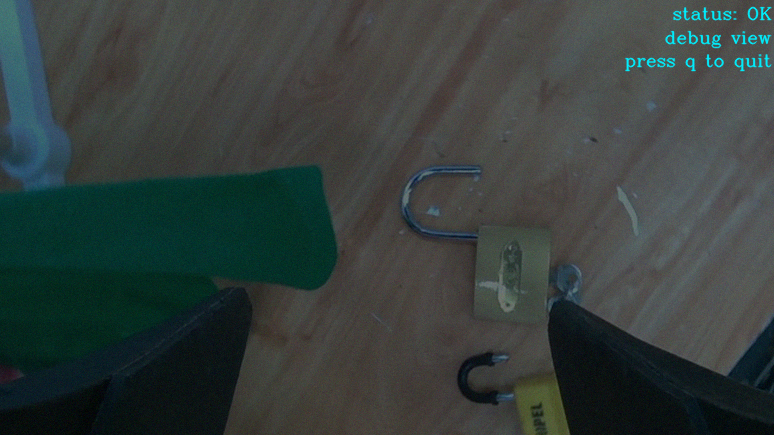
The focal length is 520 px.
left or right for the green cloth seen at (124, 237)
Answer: Left for the green cloth seen at (124, 237).
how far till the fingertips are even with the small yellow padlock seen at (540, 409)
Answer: 5.2 cm ahead.
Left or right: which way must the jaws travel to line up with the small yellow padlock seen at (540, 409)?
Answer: For the small yellow padlock seen at (540, 409), it's right.
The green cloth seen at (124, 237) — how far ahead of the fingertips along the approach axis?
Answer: Close to 2.8 cm.
